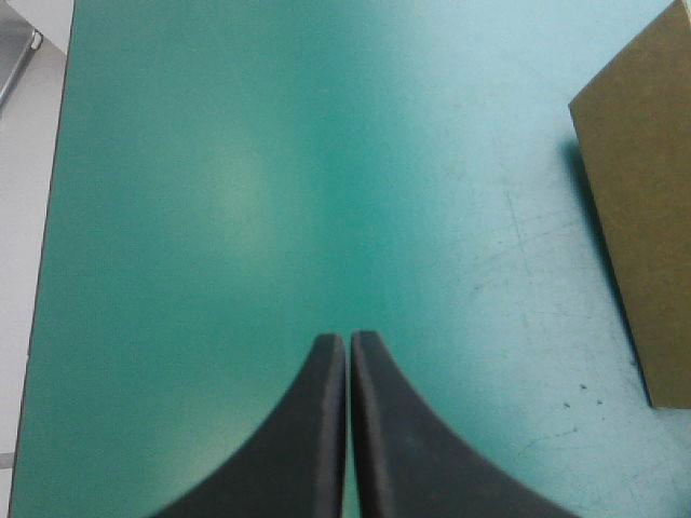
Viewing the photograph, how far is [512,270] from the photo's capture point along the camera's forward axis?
0.319 metres

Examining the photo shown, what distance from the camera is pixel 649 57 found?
251mm

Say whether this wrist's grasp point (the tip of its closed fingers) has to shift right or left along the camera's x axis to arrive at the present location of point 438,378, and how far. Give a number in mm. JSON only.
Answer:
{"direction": "right", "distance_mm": 55}

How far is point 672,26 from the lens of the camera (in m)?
0.235

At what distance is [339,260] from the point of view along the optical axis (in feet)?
1.135

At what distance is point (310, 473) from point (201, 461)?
284mm

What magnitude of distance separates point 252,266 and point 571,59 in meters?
0.251

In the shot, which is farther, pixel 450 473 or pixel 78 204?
pixel 78 204

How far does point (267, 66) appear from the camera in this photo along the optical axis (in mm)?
416

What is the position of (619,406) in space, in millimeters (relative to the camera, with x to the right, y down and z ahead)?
(146, 92, 284)

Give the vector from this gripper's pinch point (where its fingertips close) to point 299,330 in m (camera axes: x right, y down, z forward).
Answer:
(-0.028, 0.031, 0.218)

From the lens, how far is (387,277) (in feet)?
1.098

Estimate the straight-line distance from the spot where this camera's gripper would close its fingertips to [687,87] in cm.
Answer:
20.6

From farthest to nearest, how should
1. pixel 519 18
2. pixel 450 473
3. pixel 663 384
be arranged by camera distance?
pixel 519 18 > pixel 663 384 > pixel 450 473

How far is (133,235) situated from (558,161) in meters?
0.294

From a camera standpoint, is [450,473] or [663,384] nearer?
[450,473]

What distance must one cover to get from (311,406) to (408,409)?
0.050 feet

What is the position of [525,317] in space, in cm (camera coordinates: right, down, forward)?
(10.6, 4.9, 30.9)

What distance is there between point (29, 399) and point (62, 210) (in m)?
0.139

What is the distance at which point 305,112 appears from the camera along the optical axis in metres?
0.392

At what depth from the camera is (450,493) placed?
6.2cm

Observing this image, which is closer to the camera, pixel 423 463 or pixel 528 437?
pixel 423 463

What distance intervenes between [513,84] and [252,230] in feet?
0.661

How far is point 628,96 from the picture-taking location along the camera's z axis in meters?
0.268

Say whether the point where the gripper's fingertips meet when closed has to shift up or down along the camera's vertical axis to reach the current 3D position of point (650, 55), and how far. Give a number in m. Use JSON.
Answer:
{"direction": "up", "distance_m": 0.114}

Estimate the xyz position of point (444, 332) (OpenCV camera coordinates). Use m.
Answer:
(0.061, 0.060, 0.319)

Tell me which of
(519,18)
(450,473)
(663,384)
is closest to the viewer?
(450,473)
